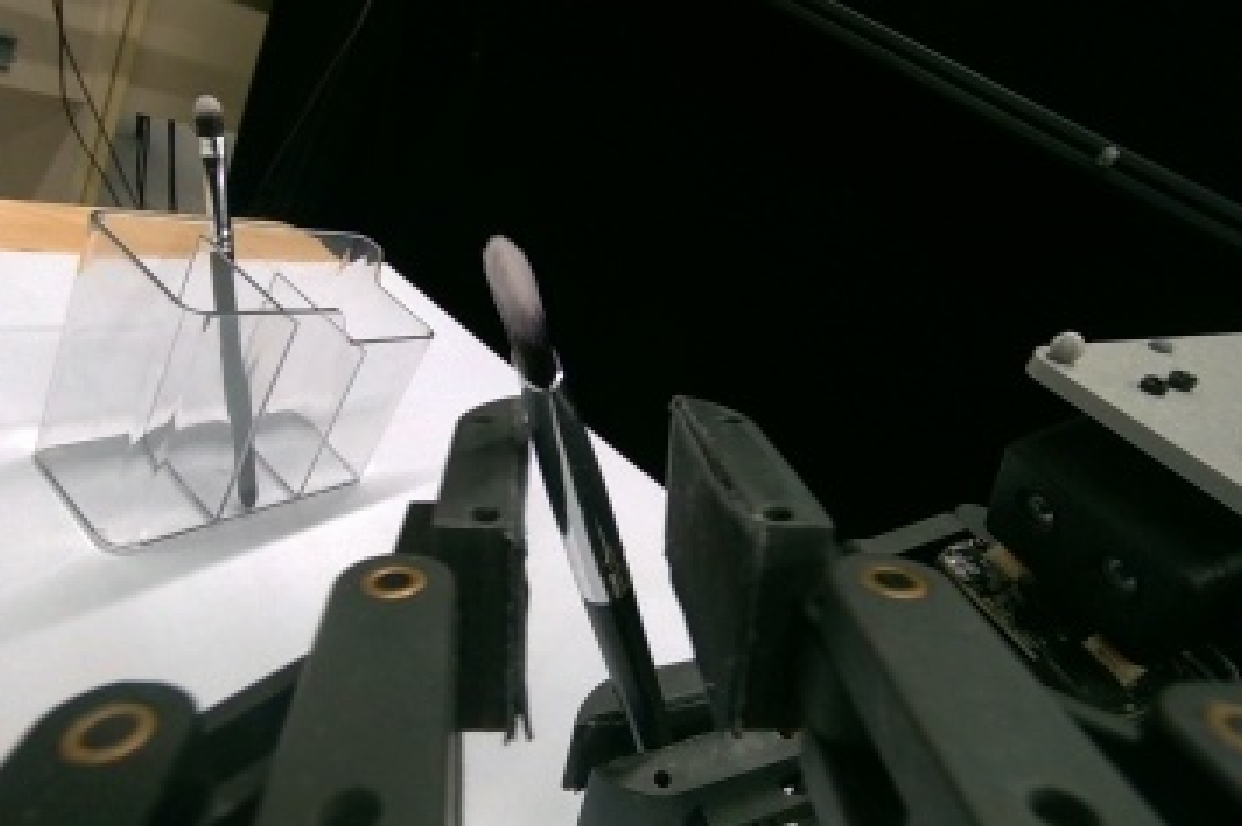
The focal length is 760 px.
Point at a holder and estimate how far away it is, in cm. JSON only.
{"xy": [229, 383], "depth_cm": 25.1}
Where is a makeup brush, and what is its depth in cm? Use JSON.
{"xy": [600, 568], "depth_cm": 10.5}
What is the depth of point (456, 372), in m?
0.51
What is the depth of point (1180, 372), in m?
0.16
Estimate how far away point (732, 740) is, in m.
0.14
